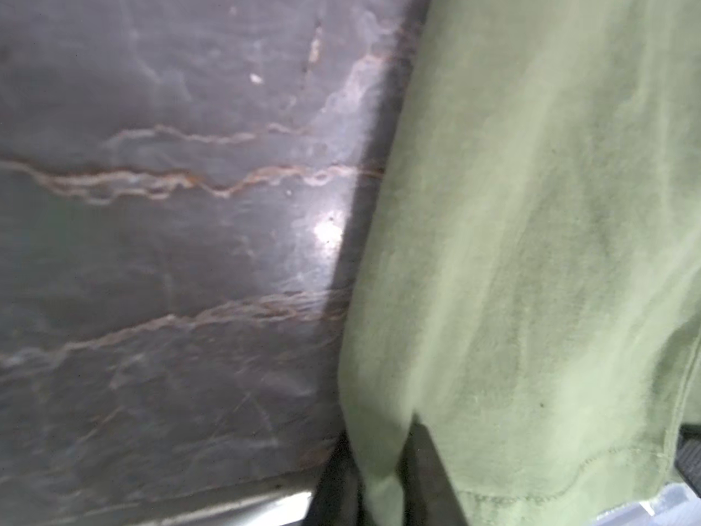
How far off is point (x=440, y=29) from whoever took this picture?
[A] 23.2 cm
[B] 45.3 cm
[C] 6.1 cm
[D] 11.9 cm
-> [C]
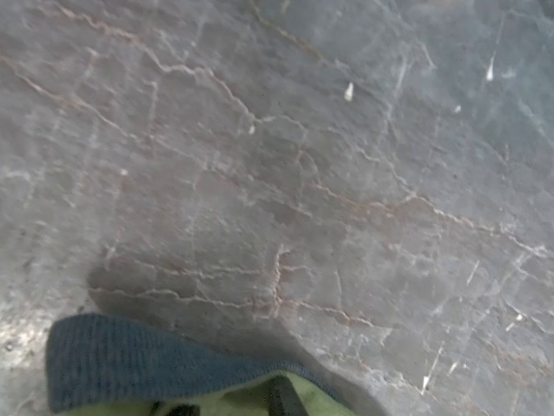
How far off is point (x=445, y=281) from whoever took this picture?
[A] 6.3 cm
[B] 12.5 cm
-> [B]
